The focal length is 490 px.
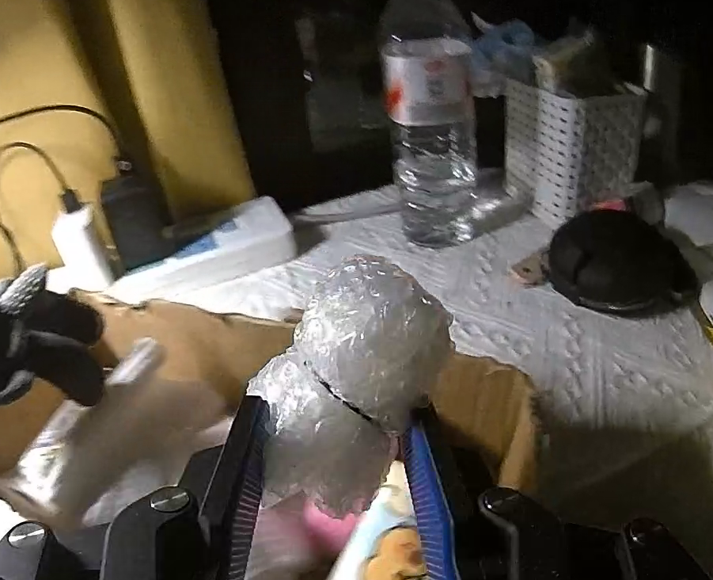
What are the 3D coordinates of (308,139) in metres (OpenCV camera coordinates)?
(-0.047, -0.148, 0.463)

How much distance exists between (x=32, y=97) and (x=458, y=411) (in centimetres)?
34.7

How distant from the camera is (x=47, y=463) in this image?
0.198 meters

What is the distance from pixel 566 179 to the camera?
0.354 metres

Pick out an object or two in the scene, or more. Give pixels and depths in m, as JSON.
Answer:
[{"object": "white perforated holder", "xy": [579, 149], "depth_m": 0.337}, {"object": "cartoon", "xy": [389, 578], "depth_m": 0.130}]

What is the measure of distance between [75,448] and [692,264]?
0.400 meters

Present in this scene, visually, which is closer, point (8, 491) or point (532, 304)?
point (8, 491)

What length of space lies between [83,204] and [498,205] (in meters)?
0.349

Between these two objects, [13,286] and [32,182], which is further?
[32,182]

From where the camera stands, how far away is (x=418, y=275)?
35.5 centimetres

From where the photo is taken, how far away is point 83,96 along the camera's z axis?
0.292 m

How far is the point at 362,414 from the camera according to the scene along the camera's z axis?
111mm

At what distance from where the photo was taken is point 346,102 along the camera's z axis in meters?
0.454

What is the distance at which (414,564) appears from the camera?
132 mm

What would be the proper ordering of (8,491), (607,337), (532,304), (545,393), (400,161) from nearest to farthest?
1. (8,491)
2. (545,393)
3. (607,337)
4. (532,304)
5. (400,161)

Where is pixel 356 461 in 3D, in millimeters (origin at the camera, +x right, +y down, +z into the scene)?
(0, 41, 111)

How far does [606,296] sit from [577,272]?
2.5cm

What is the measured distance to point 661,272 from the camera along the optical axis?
0.275 meters
